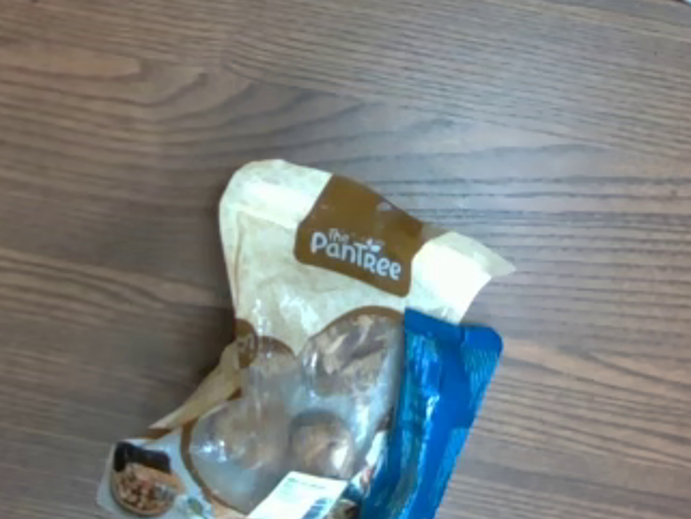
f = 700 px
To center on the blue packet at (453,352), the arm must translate right.
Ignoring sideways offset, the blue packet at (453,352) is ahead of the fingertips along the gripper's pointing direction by 22.6 centimeters.
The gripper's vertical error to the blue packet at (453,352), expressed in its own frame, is 18.2 centimeters down.
